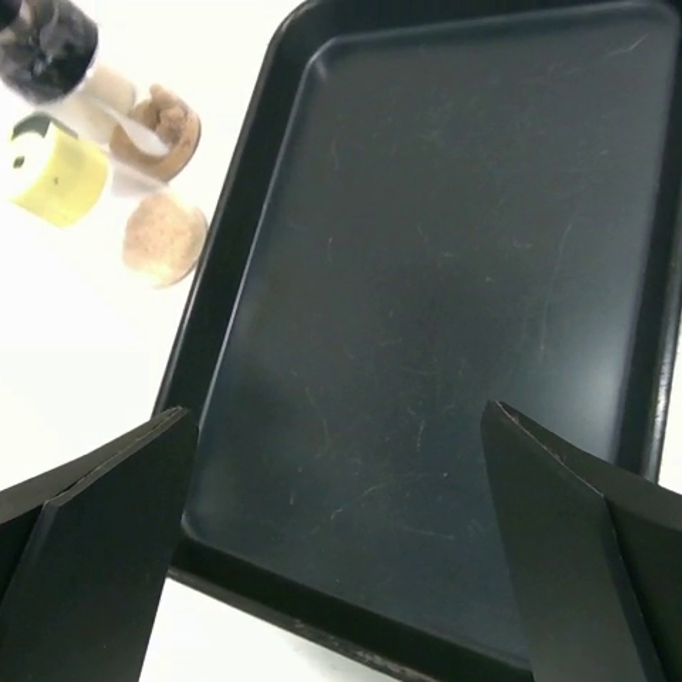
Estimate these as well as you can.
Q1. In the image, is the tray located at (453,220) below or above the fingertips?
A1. Above.

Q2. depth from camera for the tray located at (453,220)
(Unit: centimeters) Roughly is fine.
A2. 28 cm.

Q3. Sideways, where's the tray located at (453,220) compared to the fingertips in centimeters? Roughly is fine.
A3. Right: 6 cm.

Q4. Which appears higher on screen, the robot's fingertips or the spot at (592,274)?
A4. The spot at (592,274).

